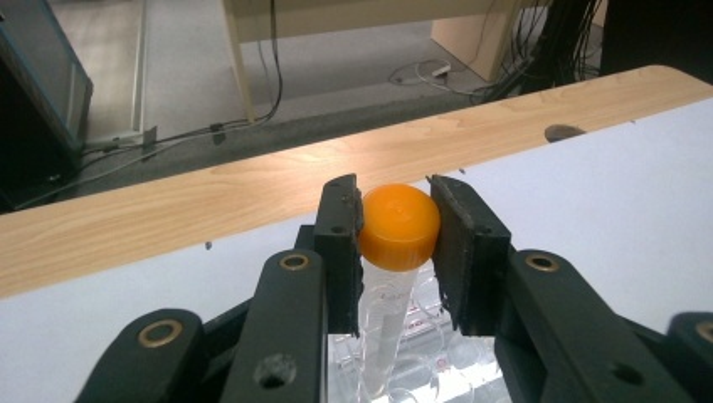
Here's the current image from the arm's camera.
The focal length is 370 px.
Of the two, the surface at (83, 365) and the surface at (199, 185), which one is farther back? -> Farther: the surface at (199, 185)
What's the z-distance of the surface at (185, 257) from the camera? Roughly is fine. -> It's about 24 cm away.
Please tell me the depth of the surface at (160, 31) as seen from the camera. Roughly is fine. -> It's about 219 cm away.
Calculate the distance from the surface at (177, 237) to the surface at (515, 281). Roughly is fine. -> Estimated: 26 cm.
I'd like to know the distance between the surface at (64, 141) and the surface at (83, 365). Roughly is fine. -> Straight line: 124 cm.
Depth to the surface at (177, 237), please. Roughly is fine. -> Looks like 27 cm.
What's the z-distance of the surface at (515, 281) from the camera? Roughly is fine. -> Depth: 7 cm.
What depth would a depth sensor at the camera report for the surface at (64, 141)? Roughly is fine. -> That's 113 cm.
